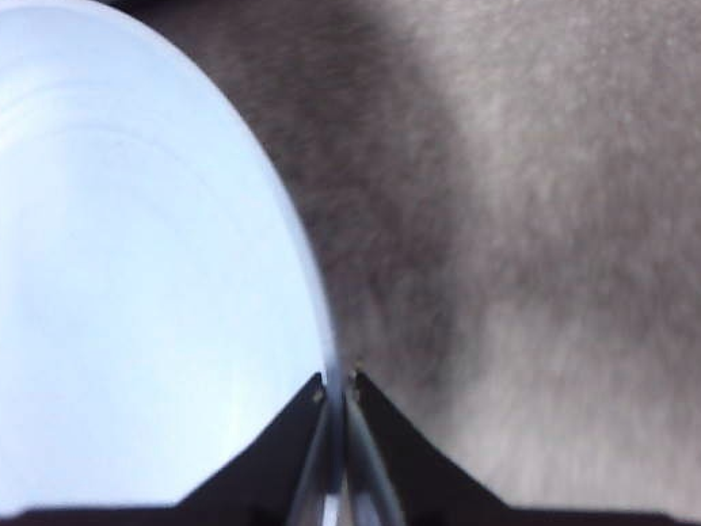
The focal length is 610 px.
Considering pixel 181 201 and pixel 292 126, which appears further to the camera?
pixel 292 126

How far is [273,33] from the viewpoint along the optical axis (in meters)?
0.192

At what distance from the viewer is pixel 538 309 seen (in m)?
0.154

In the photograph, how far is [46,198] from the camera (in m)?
0.182

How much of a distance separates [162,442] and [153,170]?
78mm

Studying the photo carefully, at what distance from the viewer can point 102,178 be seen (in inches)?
6.84

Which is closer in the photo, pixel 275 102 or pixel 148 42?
pixel 148 42

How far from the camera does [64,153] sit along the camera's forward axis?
17.6cm

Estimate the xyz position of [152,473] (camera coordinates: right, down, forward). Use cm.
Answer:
(-5.7, 6.1, 17.6)

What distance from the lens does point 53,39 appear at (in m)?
0.158

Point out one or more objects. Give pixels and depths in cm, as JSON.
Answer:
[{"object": "desk", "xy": [544, 218], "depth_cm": 15.2}, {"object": "blue plate", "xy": [98, 300], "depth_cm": 18.1}]

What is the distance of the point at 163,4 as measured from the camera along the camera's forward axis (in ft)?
0.706

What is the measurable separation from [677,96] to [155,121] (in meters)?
0.126

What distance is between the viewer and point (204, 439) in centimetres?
16.9

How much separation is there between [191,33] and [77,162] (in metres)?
0.065

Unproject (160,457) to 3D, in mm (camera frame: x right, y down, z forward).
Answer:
(-55, 56, 175)

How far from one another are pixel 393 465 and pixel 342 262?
0.320 feet

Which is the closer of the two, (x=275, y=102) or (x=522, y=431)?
(x=522, y=431)
